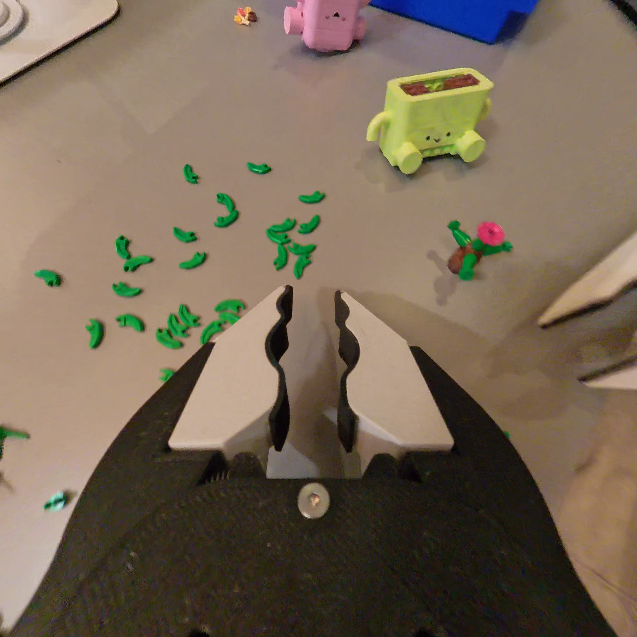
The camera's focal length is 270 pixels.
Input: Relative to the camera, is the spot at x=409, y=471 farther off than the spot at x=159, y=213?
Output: no
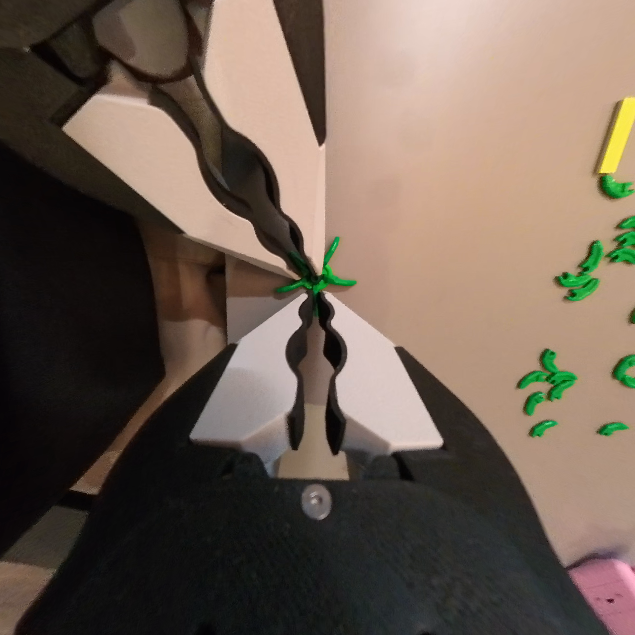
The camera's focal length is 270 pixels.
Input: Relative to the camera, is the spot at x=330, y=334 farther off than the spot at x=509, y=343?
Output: no
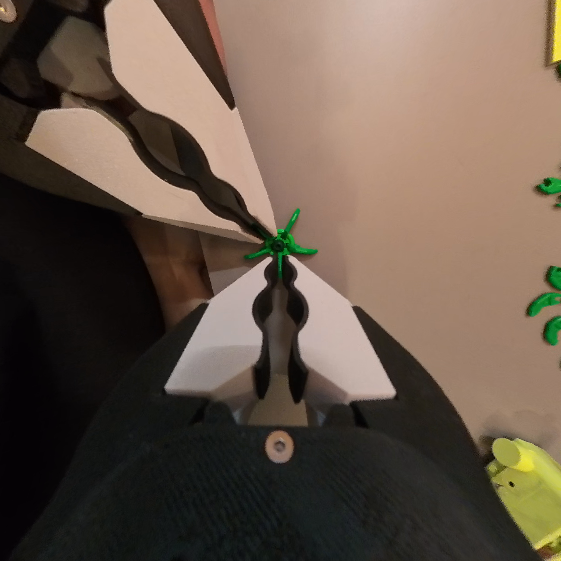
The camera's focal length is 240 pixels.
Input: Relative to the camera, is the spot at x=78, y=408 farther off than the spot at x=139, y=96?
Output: yes
